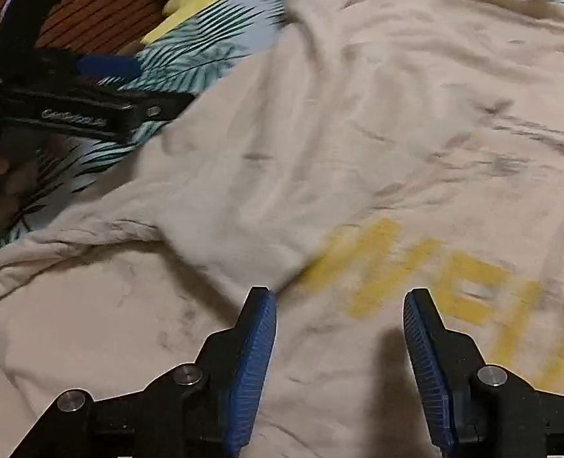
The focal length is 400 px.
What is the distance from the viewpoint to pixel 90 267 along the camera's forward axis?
18.8 cm

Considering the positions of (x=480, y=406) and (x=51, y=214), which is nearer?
(x=480, y=406)

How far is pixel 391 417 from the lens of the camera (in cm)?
12.4

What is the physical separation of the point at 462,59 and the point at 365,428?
226mm

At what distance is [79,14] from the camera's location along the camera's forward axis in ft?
2.208

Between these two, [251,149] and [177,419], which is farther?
[251,149]

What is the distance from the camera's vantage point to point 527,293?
0.137 metres

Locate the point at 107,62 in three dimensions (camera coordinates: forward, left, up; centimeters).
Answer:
(29.5, 14.9, 13.3)

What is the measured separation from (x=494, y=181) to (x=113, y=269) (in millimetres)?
187

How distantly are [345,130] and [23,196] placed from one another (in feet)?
0.675

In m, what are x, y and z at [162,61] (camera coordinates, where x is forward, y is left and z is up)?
(0.328, 0.110, 0.144)

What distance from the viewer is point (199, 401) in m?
0.078

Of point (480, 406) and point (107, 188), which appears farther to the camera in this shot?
point (107, 188)

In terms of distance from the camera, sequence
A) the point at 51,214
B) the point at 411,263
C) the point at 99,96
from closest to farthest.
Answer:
the point at 411,263 < the point at 99,96 < the point at 51,214

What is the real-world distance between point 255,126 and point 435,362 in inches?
6.67

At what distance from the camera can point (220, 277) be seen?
0.163 m

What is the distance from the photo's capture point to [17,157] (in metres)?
0.196

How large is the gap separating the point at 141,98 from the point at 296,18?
169 millimetres

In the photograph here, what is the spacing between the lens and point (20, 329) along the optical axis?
0.171 meters

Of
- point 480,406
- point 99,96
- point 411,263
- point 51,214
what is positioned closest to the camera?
point 480,406

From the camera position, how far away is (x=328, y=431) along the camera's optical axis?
0.128 meters

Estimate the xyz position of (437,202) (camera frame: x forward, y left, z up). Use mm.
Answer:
(173, -69, 11)

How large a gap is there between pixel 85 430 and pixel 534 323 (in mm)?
147
